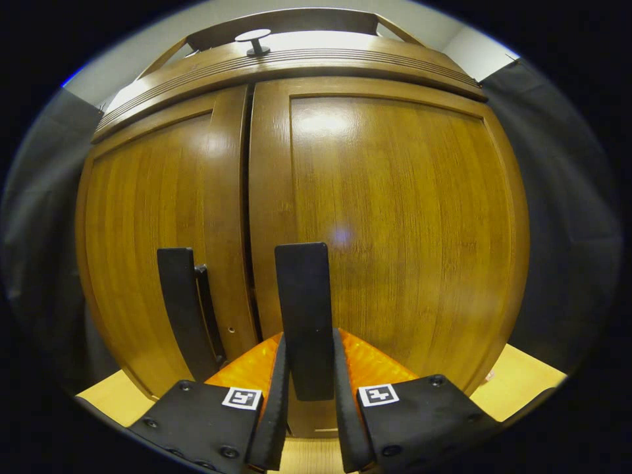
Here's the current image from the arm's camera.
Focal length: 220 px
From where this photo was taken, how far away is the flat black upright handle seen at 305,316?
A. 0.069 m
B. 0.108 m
B.

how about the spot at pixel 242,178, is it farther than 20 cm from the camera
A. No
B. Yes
A.

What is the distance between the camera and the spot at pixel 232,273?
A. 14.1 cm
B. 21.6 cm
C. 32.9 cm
A.

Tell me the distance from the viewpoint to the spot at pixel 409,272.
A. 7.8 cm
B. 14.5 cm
B.

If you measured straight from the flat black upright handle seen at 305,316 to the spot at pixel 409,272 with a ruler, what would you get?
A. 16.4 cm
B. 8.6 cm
B.

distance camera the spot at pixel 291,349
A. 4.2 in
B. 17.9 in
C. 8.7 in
A.

